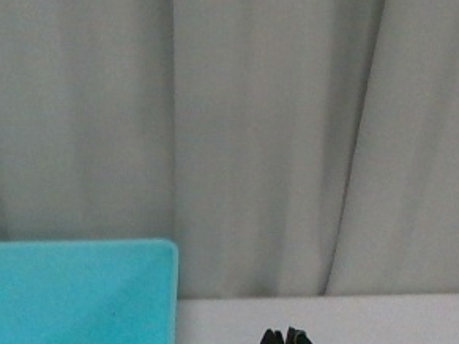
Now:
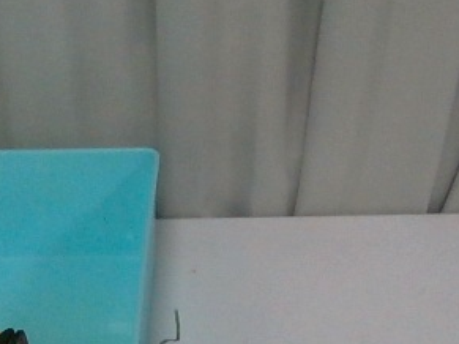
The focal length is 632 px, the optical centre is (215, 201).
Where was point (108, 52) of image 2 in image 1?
[117, 127]
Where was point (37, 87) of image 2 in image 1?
[36, 166]
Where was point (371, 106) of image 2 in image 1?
[420, 181]
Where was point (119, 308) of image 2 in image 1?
out of view
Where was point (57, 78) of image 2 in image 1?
[59, 155]
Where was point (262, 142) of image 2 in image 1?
[294, 221]
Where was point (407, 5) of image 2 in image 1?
out of view
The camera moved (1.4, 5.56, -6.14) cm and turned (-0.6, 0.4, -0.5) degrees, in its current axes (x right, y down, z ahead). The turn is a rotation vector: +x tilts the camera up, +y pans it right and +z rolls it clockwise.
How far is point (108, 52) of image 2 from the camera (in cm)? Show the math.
In image 1: (117, 127)
Lens distortion: small
Without the rotation = (117, 127) rotated by (0.6, -0.4, 0.5) degrees = (113, 119)
Shift in y = 119 − 52 = 67 px
Pixels from centre = 119 − 201 = -82 px
Depth = (focal length × move down − pixels from centre × move ahead) / shift = (632 × 5.56 − (-82) × (-6.14)) / 67 = (3513.92 − 503.48) / 67 = 3010.44 / 67 = 44.9 cm
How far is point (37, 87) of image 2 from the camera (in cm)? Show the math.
In image 1: (36, 166)
Lens distortion: small
Without the rotation = (36, 166) rotated by (0.6, -0.4, 0.5) degrees = (31, 158)
Shift in y = 158 − 87 = 71 px
Pixels from centre = 158 − 201 = -43 px
Depth = (focal length × move down − pixels from centre × move ahead) / shift = (632 × 5.56 − (-43) × (-6.14)) / 71 = (3513.92 − 264.02) / 71 = 3249.9 / 71 = 45.8 cm
